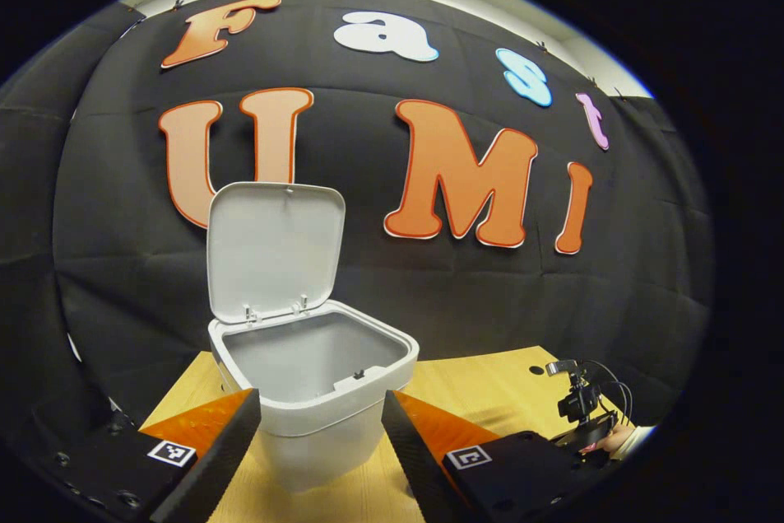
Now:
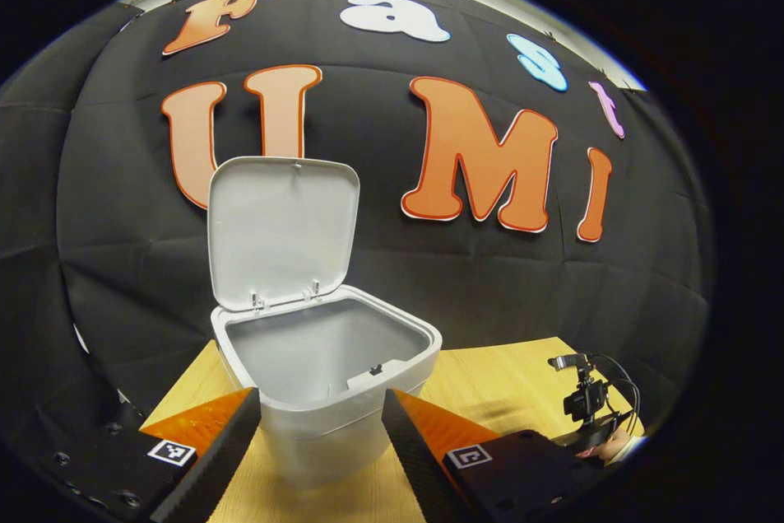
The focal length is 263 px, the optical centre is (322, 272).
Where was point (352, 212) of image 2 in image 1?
[338, 233]
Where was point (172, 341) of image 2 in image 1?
[163, 352]
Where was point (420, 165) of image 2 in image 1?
[402, 187]
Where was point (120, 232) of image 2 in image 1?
[116, 245]
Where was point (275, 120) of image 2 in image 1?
[268, 143]
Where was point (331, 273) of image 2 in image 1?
[318, 288]
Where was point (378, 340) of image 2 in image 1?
[360, 351]
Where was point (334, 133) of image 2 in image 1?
[323, 155]
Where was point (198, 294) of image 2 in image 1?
[188, 307]
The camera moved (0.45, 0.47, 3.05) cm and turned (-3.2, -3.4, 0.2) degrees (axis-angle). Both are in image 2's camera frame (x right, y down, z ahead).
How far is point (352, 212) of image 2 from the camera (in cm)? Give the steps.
Match in image 1: (338, 233)
Lens distortion: too large to triangulate
Estimated depth ≈ 36.5 cm
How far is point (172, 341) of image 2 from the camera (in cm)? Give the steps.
Match in image 1: (163, 352)
Lens distortion: too large to triangulate
Estimated depth ≈ 58.3 cm
